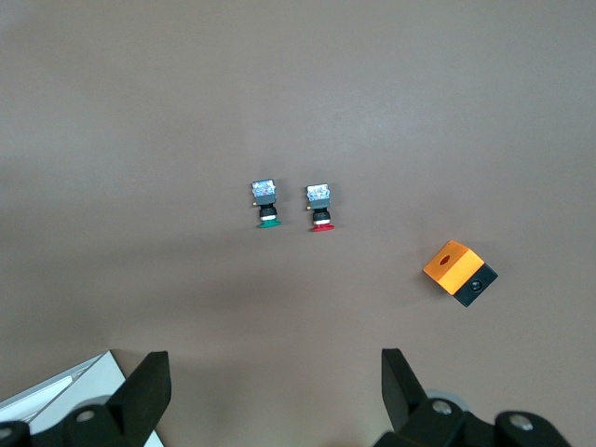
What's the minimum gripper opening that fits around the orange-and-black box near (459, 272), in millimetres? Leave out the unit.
95
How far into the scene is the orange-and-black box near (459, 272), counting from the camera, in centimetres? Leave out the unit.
55.6
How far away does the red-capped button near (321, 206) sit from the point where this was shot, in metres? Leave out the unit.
0.593
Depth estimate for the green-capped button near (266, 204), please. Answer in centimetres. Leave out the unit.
60.1
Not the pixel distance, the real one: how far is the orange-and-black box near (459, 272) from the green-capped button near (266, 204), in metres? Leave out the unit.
0.324
